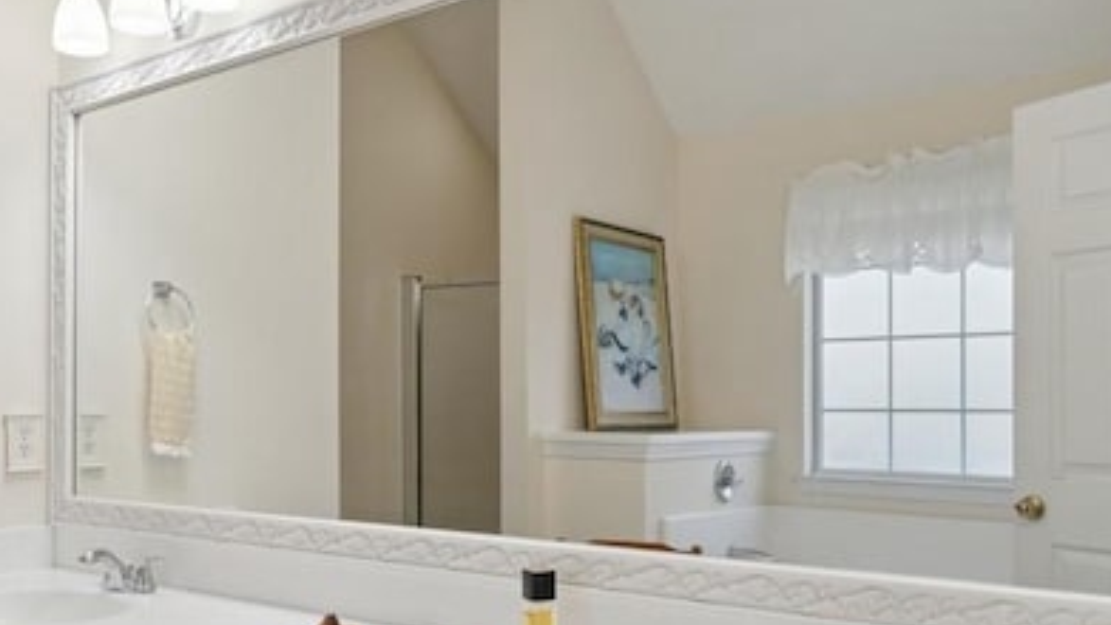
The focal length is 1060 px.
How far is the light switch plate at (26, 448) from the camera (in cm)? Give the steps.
Edge pixels: (23, 413), (23, 476)
True span ~ 14.8 cm
Span in the image = 476 - 413 = 63 px
Distance = focal length * true span / span in the image = 1060 * 14.8 / 63 = 249.0 cm
